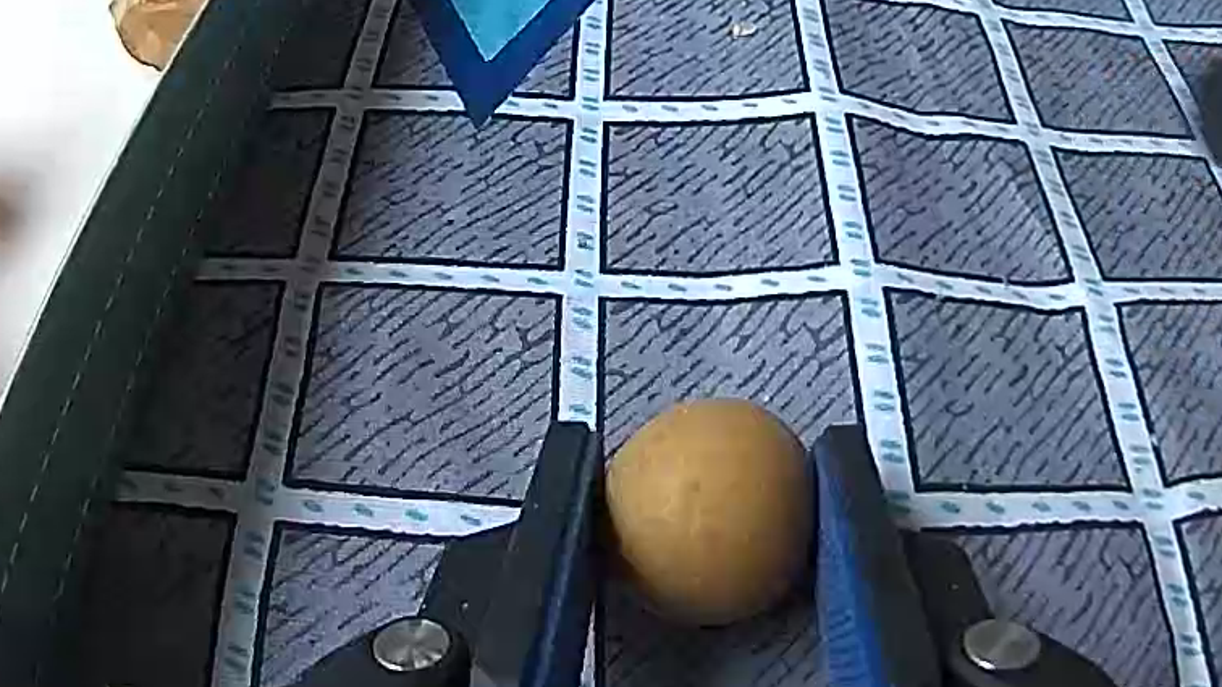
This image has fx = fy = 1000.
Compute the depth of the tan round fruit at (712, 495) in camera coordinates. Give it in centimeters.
about 10.5 cm
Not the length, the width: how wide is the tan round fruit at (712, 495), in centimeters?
about 2.3 cm
